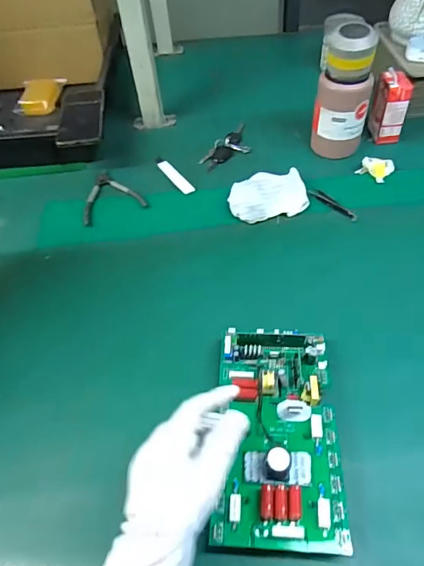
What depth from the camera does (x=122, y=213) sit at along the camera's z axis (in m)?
0.69

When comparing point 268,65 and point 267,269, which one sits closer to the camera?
point 267,269

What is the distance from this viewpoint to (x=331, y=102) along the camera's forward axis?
0.68 meters

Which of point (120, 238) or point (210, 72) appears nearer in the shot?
point (120, 238)

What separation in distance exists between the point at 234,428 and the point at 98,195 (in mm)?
515

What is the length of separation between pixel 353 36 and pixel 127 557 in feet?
2.35

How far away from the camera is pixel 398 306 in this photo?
0.55m

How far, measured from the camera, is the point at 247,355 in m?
0.49

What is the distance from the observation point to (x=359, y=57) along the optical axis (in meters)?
0.63

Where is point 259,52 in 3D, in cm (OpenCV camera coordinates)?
(12.6, -61.2, 109.6)

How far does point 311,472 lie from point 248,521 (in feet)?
0.25

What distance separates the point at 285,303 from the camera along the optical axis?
60.1 cm

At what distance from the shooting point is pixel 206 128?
850 millimetres

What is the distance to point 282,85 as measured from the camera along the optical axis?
987 millimetres

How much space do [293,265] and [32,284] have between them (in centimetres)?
38.9

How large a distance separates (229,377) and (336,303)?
206mm

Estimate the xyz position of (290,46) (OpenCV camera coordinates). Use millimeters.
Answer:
(212, -637, 1112)

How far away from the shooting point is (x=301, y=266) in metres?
0.62

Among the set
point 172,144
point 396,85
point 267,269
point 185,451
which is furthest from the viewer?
point 172,144

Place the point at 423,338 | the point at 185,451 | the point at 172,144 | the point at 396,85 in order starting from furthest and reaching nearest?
the point at 172,144 > the point at 396,85 > the point at 423,338 > the point at 185,451

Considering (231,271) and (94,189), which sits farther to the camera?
(94,189)

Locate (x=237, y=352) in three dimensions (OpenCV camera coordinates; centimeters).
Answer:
(3.0, 8.1, 48.5)

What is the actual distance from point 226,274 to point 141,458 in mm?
326
